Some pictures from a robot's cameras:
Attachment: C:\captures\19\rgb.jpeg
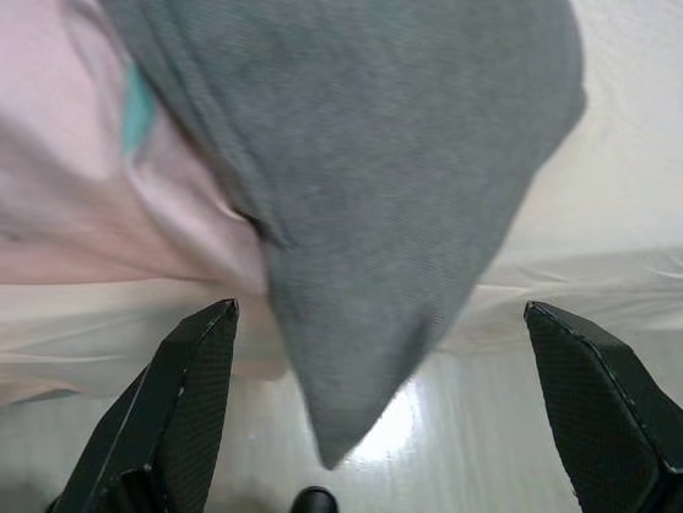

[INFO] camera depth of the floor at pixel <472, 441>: 73.3 cm
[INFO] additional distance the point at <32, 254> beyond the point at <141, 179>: 6.6 cm
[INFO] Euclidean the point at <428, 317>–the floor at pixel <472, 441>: 63.0 cm
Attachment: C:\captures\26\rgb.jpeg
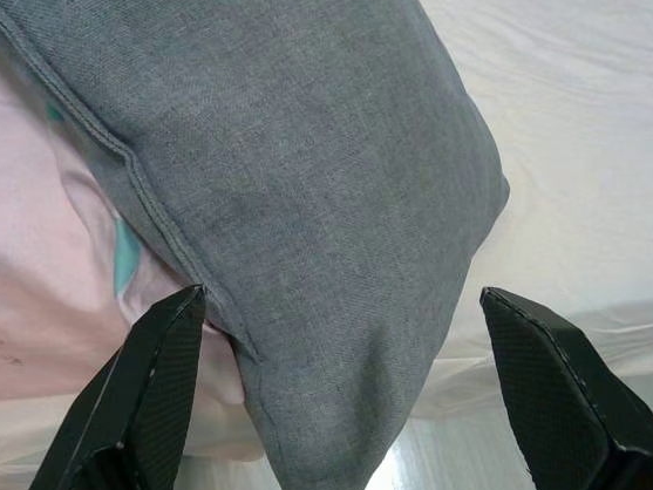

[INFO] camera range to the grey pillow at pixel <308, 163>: 17.2 cm
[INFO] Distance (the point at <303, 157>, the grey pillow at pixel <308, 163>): 0.3 cm
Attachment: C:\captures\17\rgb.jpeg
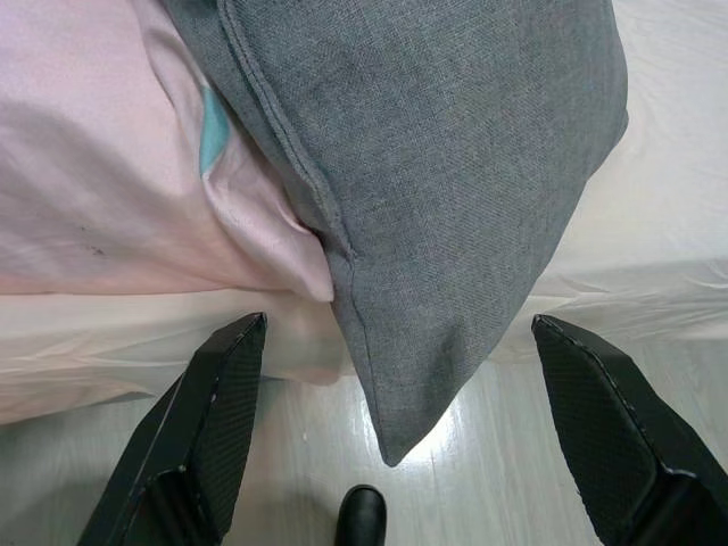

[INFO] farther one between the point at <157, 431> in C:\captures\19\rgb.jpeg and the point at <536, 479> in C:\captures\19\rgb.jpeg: The point at <536, 479> in C:\captures\19\rgb.jpeg
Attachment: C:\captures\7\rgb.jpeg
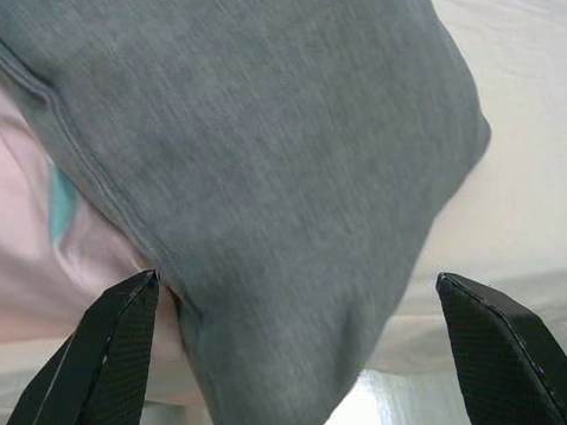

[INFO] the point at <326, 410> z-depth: 19.2 cm
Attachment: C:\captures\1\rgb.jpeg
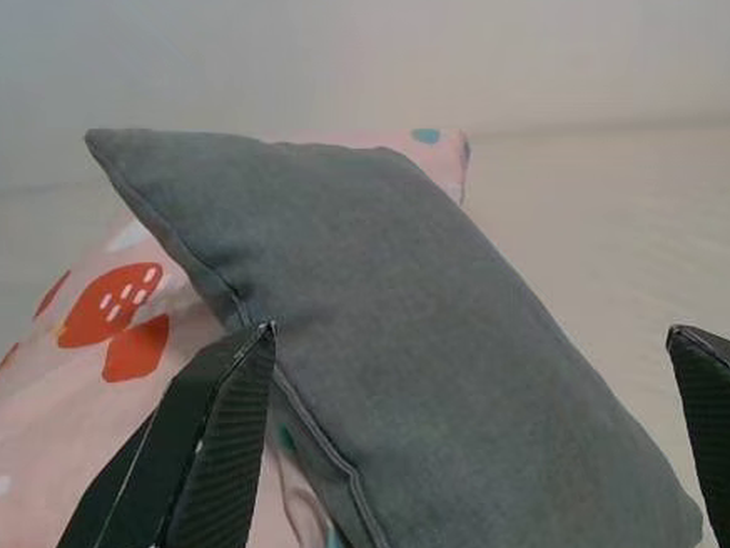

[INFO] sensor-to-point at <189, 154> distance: 38.1 cm
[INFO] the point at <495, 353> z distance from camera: 36.7 cm
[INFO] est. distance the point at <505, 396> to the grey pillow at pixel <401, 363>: 5.9 cm
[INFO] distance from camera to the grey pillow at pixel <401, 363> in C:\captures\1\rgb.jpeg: 34.3 cm
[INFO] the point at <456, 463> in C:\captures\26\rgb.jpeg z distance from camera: 73.1 cm
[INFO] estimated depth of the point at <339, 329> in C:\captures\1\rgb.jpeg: 34.3 cm
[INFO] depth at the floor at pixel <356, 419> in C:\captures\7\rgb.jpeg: 70.7 cm
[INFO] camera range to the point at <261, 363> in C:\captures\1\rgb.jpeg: 10.4 cm
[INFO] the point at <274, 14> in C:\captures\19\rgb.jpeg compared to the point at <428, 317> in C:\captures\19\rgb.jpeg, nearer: The point at <274, 14> in C:\captures\19\rgb.jpeg
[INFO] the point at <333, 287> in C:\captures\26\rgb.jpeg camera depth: 17.8 cm
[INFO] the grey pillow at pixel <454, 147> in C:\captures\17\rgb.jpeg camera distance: 14.9 cm
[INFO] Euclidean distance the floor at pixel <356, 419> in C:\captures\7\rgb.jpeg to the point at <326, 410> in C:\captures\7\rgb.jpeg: 57.0 cm
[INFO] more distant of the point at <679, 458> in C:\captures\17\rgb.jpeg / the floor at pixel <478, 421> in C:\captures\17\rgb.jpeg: The floor at pixel <478, 421> in C:\captures\17\rgb.jpeg
